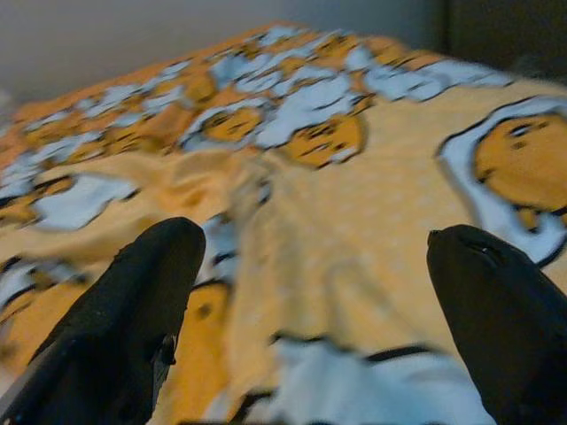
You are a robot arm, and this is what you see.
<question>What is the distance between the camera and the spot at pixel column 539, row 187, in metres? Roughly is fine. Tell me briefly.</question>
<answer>From the viewpoint of this photo, the spot at pixel column 539, row 187 is 0.31m away.</answer>
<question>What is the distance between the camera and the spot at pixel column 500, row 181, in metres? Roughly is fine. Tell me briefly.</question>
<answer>From the viewpoint of this photo, the spot at pixel column 500, row 181 is 0.32m away.</answer>
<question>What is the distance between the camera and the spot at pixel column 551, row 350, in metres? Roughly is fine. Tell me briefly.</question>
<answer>From the viewpoint of this photo, the spot at pixel column 551, row 350 is 0.06m away.</answer>
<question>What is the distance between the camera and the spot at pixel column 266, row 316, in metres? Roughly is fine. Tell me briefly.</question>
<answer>From the viewpoint of this photo, the spot at pixel column 266, row 316 is 0.22m away.</answer>
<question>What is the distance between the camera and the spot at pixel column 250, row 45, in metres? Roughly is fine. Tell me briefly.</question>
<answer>From the viewpoint of this photo, the spot at pixel column 250, row 45 is 0.99m away.</answer>
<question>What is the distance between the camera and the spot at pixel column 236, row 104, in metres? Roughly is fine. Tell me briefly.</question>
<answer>From the viewpoint of this photo, the spot at pixel column 236, row 104 is 0.66m away.</answer>
